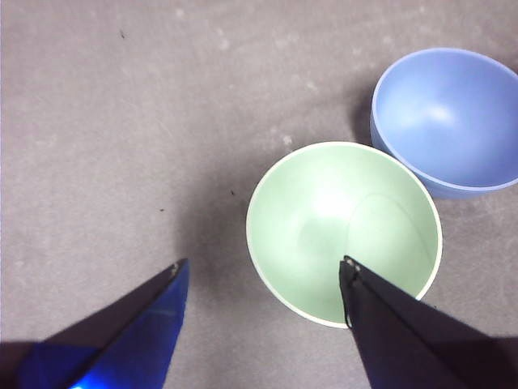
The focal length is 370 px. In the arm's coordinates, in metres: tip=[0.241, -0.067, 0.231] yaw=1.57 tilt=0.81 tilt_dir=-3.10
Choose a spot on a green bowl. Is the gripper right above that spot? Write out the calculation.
Green bowl: pixel (344, 230)
Spot straight below the gripper: (278, 341)
Error right in the image ≈ 0.067 m
Error up in the image ≈ 0.098 m
Image right, in the arm's axes = (cos(yaw), sin(yaw)) = (cos(1.57), sin(1.57)) = (0.001, 1.000)
Image up, in the arm's axes = (-sin(yaw), cos(yaw)) = (-1.000, 0.001)
Move = error right · image right + error up · image up = 0.067 · (0.001, 1.000) + 0.098 · (-1.000, 0.001) = (-0.098, 0.067) m
New position = tip + move = (0.241, -0.067) + (-0.098, 0.067) = (0.143, 0.000) m
Length of the move = √((-0.098)² + 0.067²) = 0.119 m
Lined up (within 0.02 m)? 0.119 ≥ 0.02, so no
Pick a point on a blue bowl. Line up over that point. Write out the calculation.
Blue bowl: pixel (449, 122)
Spot straight below the gripper: (278, 341)
Error right in the image ≈ 0.186 m
Error up in the image ≈ 0.213 m
Image right, in the arm's axes = (cos(yaw), sin(yaw)) = (cos(1.57), sin(1.57)) = (0.001, 1.000)
Image up, in the arm's axes = (-sin(yaw), cos(yaw)) = (-1.000, 0.001)
Move = error right · image right + error up · image up = 0.186 · (0.001, 1.000) + 0.213 · (-1.000, 0.001) = (-0.213, 0.186) m
New position = tip + move = (0.241, -0.067) + (-0.213, 0.186) = (0.028, 0.119) m
Length of the move = √((-0.213)² + 0.186²) = 0.283 m
Lined up before the move (within 0.02 m)? 0.283 ≥ 0.02, so no
